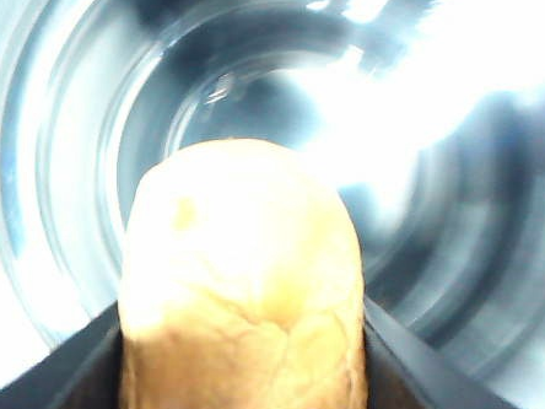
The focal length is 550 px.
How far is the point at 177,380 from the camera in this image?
9.4 cm

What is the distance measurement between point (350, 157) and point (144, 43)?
0.126 m

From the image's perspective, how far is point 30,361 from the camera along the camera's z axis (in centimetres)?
33.7

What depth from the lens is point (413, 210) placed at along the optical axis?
0.302m

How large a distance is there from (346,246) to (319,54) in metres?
0.218

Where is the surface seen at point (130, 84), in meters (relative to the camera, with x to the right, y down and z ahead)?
(-0.075, -0.063, 0.286)

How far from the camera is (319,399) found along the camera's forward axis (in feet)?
0.312

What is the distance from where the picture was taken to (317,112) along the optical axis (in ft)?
1.017

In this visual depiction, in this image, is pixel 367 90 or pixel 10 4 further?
pixel 10 4

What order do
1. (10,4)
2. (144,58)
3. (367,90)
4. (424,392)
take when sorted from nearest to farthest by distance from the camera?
(424,392) → (144,58) → (367,90) → (10,4)

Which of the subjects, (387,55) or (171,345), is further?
(387,55)

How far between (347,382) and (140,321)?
3.7 cm

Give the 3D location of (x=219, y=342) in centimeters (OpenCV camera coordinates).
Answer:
(-0.9, 2.3, 9.3)

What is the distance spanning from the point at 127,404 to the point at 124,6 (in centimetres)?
21.4

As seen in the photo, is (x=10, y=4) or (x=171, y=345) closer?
(x=171, y=345)

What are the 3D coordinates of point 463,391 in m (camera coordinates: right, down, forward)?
(0.029, 0.028, 0.087)

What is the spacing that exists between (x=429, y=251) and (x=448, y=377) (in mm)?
214

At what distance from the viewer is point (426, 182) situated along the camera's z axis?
30.1 cm

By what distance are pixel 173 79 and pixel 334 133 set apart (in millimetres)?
94

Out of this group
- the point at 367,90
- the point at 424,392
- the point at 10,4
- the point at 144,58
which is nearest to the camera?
the point at 424,392

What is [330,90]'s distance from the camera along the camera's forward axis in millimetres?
310

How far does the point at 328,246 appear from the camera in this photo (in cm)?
10.2

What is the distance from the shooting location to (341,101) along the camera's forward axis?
1.015 feet
